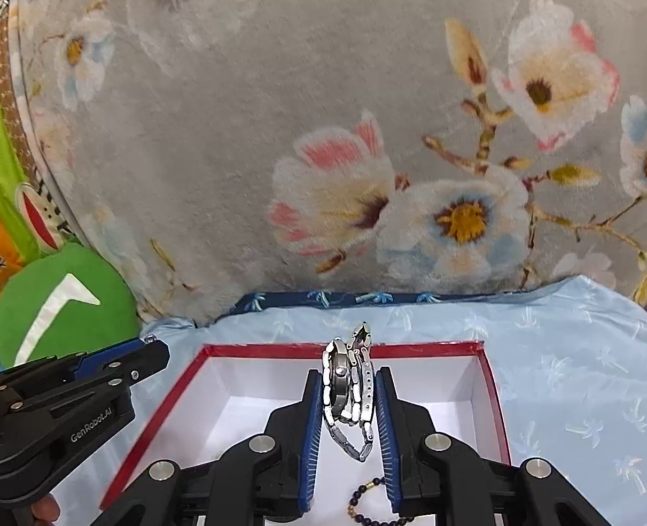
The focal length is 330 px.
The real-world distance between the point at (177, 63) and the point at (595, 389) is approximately 66 centimeters.
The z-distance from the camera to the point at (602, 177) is 31 centimeters.
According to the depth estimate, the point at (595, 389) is 28 centimeters from the camera.
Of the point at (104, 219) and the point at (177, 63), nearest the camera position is the point at (177, 63).
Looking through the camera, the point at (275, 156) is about 39 centimeters away.
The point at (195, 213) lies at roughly 47 centimeters from the camera.
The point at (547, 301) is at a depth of 40 centimeters.
